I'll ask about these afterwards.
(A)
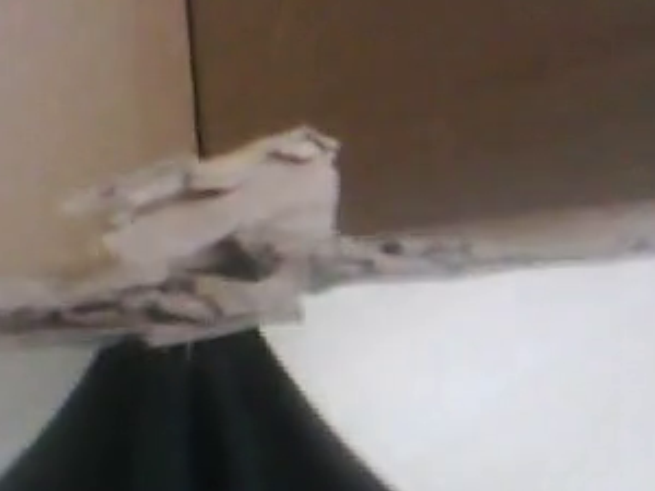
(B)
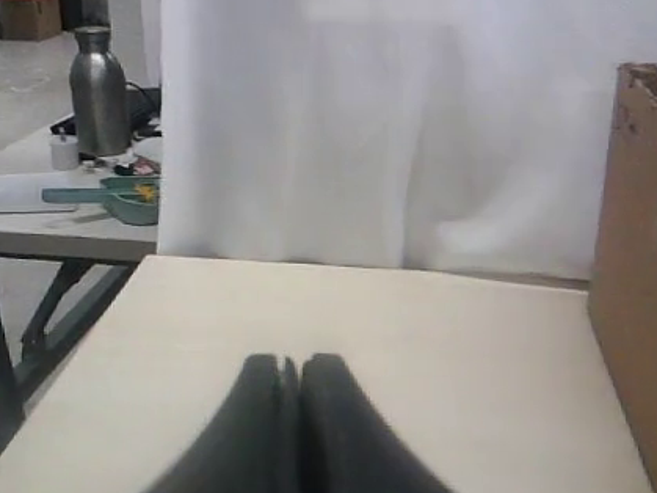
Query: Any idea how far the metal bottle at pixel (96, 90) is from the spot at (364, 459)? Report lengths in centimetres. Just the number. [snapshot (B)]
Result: 92.1
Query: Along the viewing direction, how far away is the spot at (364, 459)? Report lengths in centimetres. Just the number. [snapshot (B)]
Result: 8.5
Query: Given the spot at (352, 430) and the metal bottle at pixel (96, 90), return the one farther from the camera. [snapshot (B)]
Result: metal bottle at pixel (96, 90)
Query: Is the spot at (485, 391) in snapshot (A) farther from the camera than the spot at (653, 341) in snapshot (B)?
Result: No
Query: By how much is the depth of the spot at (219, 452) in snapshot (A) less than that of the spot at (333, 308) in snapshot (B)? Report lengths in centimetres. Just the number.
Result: 54.3
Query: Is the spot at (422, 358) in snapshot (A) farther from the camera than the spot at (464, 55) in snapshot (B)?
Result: No
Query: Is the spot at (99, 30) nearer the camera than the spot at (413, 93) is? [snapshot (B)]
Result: No
